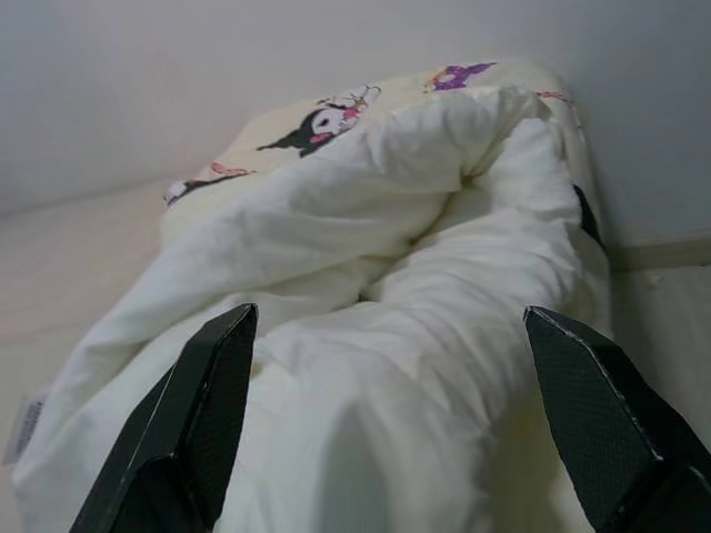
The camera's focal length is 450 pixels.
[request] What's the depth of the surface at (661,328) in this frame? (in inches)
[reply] 33.9
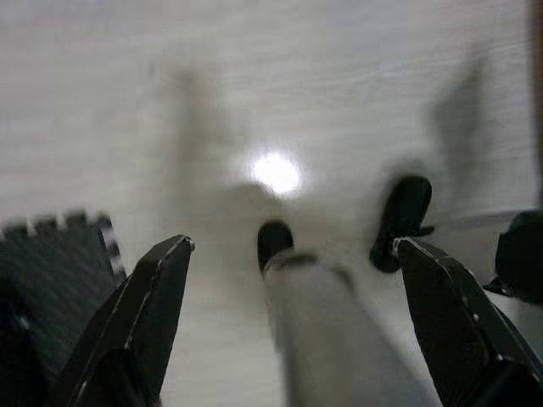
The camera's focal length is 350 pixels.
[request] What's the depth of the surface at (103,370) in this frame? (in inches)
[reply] 2.5
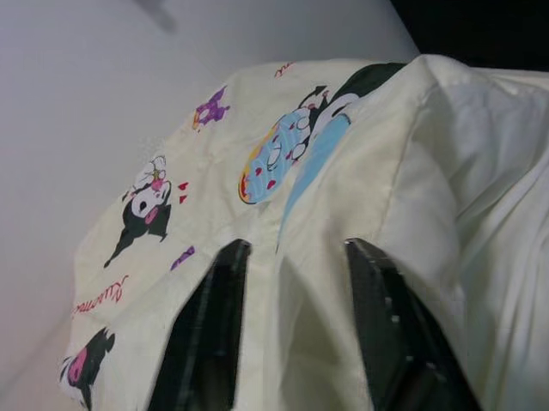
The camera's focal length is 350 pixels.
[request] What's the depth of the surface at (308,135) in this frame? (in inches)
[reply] 18.1
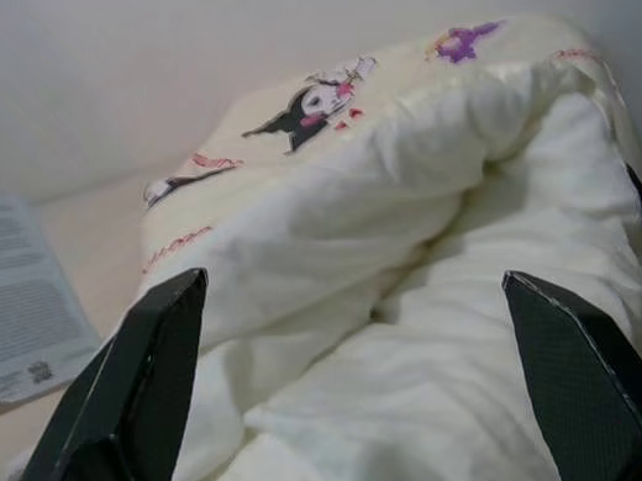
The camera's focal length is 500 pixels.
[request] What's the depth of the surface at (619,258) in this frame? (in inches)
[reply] 10.2
